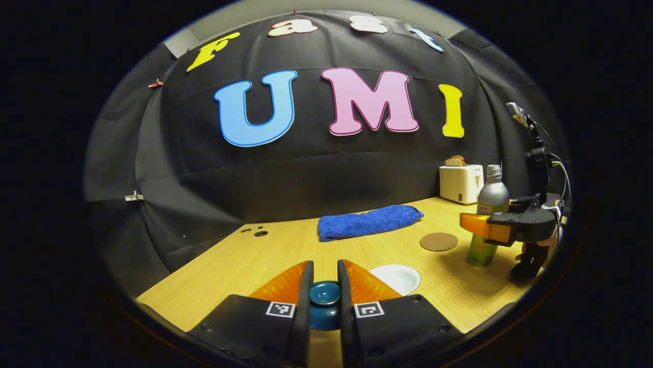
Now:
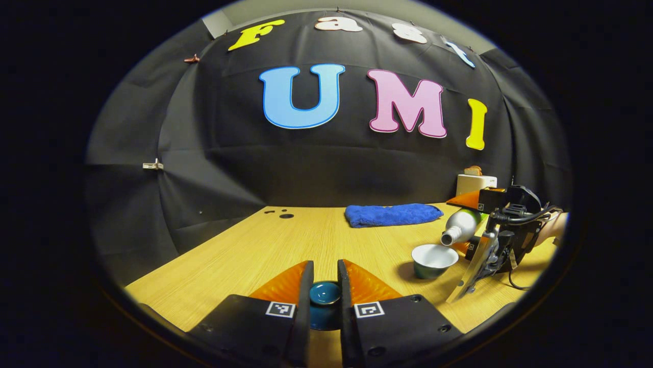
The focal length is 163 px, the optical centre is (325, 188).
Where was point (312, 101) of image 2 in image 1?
[267, 114]
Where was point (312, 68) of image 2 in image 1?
[263, 79]
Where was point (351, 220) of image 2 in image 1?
[320, 234]
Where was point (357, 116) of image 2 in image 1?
[315, 122]
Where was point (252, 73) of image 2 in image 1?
[207, 94]
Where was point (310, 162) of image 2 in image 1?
[275, 177]
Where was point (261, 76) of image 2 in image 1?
[216, 96]
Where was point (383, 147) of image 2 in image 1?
[349, 151]
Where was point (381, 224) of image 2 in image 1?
[352, 235]
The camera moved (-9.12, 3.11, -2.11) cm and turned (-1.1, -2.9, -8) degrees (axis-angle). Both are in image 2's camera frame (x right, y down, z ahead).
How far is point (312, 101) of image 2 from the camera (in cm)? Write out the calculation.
Same point in image 1: (267, 114)
Lens distortion: too large to triangulate
Depth ≈ 53.2 cm
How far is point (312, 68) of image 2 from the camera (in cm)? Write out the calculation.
Same point in image 1: (263, 79)
Lens distortion: too large to triangulate
Depth ≈ 49.0 cm
